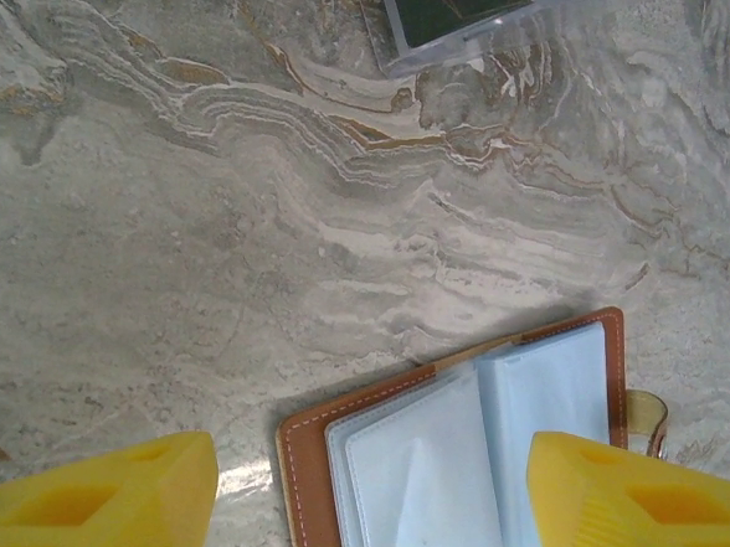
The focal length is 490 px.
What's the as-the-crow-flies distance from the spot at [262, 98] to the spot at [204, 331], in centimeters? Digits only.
6.4
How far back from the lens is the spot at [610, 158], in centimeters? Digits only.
22.3
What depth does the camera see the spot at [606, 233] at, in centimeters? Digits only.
22.4
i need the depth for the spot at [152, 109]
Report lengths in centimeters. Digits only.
11.6
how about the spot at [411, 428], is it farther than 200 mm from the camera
nope
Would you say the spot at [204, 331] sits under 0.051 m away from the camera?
nope
